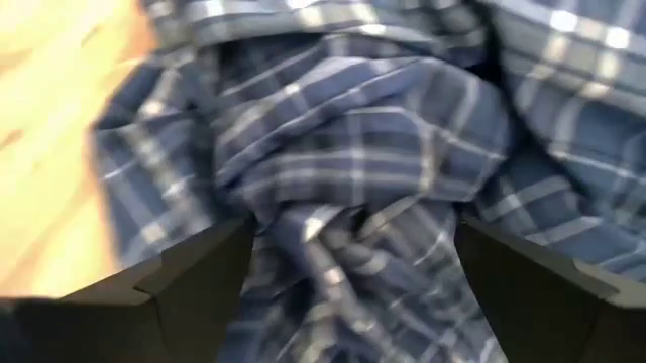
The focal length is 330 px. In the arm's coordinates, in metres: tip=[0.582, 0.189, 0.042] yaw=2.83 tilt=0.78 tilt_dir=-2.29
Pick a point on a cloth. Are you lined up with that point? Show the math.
Cloth: at (308, 114)
Going straight down, the gripper lands at: (351, 237)
Gap right in the image ≈ -0.022 m
Gap up in the image ≈ 0.033 m
Image right, in the arm's axes = (cos(yaw), sin(yaw)) = (cos(2.83), sin(2.83)) = (-0.952, 0.307)
Image up, in the arm's axes = (-sin(yaw), cos(yaw)) = (-0.307, -0.952)
Move = gap right * image right + gap up * image up = -0.022 * (-0.952, 0.307) + 0.033 * (-0.307, -0.952) = (0.011, -0.038) m
Target = tip + move = (0.582, 0.189) + (0.011, -0.038) = (0.593, 0.151) m
Length of the move = sqrt(0.011^2 + (-0.038)^2) = 0.040 m
Lined up (within 0.02 m)? 0.040 >= 0.02, so no
